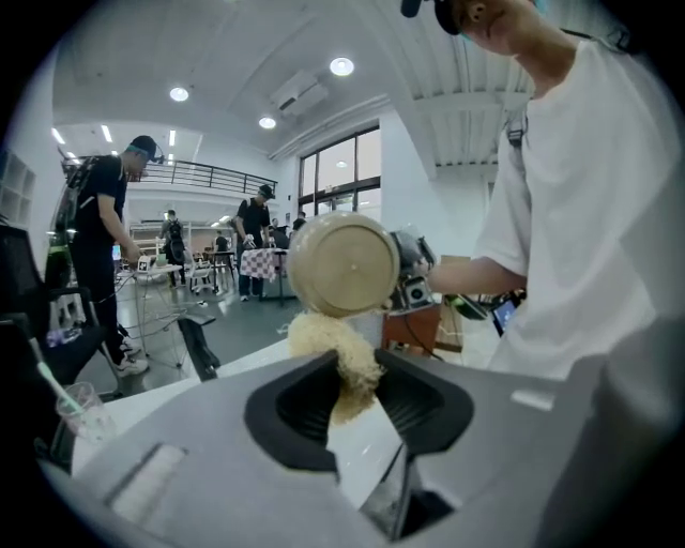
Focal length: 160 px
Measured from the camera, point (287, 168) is 18.6 feet away.
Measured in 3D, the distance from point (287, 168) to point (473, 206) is 21.5 feet.
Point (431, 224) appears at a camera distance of 10.9 feet.
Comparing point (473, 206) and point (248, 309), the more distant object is point (473, 206).
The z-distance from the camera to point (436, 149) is 7.8 feet.
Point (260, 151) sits 16.7 feet from the camera.
